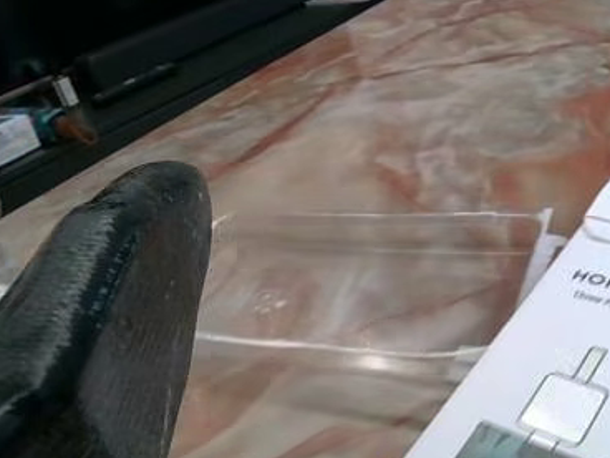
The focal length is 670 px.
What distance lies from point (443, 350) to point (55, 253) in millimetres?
207

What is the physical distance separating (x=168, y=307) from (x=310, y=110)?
473 millimetres

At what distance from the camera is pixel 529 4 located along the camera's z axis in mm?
640

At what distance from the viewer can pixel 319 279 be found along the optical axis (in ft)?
1.05

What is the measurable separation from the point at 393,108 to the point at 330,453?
12.45 inches

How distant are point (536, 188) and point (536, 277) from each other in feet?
0.27

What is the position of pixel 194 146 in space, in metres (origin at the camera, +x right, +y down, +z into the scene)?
(-0.086, -0.065, 0.541)

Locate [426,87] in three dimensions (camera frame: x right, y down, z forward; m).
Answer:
(0.094, -0.109, 0.512)

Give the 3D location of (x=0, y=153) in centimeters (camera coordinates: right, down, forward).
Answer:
(-48.6, -12.1, 113.0)

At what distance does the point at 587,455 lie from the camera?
0.16 meters

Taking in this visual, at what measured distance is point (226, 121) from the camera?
1.891 ft

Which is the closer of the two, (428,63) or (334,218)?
(334,218)

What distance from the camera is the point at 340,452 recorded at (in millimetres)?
228

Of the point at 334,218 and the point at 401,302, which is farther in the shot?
the point at 334,218

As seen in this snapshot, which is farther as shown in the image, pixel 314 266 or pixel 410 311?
pixel 314 266

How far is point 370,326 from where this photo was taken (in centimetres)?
28.0

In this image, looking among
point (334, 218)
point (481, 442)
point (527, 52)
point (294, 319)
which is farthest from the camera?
point (527, 52)

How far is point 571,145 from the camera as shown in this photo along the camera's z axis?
1.205ft

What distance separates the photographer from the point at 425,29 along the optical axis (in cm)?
66.4

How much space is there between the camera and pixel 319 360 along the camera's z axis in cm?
27.1

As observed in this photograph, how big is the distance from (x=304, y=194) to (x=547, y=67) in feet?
0.71

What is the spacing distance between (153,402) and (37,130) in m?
1.20

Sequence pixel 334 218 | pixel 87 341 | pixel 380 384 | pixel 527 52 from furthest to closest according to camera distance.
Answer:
pixel 527 52
pixel 334 218
pixel 380 384
pixel 87 341
